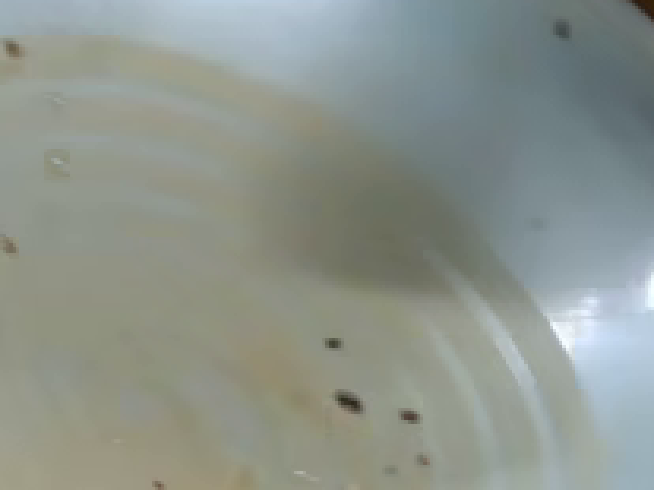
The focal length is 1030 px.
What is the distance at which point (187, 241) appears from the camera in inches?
5.00

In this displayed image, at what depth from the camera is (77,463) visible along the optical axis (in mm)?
161

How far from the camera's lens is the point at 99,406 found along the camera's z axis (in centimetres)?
15.2

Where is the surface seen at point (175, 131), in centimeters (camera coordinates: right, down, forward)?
(-1.7, -1.3, 11.7)

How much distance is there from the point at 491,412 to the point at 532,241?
0.082 feet

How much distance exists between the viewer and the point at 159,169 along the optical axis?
0.399 feet

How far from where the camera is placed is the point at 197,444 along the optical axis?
14.8 cm

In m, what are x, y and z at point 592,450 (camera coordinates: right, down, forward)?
(0.032, 0.025, 0.126)

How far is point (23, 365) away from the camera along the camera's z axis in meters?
0.153

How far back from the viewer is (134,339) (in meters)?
0.141

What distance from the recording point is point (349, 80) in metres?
0.106

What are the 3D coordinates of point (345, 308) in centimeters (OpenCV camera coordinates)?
(0.2, 0.7, 12.3)

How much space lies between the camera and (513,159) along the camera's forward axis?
0.106 meters
